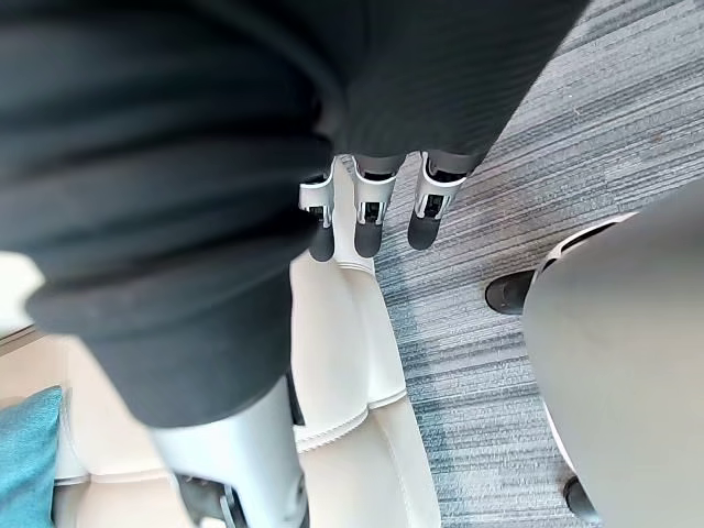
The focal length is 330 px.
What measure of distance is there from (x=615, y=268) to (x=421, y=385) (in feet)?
1.666

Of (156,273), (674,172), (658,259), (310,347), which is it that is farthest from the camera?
(674,172)

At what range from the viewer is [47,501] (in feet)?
1.229

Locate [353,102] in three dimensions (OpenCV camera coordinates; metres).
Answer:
(0.002, -0.033, 0.063)

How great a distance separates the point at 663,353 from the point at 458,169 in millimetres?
102

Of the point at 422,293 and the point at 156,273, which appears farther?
the point at 422,293

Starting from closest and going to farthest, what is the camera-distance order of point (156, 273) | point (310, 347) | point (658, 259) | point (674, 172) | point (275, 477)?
1. point (156, 273)
2. point (275, 477)
3. point (658, 259)
4. point (310, 347)
5. point (674, 172)

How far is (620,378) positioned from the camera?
0.456 feet

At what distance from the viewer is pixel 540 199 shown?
535 millimetres

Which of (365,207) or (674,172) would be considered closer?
(365,207)

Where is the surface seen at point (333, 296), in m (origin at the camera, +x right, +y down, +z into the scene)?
(-0.012, 0.023, 0.418)

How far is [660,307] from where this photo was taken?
0.403 ft

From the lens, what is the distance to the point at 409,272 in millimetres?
622

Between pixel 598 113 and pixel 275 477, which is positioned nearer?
pixel 275 477

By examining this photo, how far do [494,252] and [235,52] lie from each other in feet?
1.923

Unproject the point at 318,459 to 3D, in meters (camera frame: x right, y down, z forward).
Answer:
(-0.024, 0.173, 0.320)

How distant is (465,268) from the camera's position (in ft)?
1.906

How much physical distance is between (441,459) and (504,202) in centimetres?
45.8

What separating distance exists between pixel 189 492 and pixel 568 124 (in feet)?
2.172

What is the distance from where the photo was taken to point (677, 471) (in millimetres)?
121

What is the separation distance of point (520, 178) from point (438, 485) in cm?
54.8

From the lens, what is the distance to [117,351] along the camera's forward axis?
5.4cm

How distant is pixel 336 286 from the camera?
0.434 m
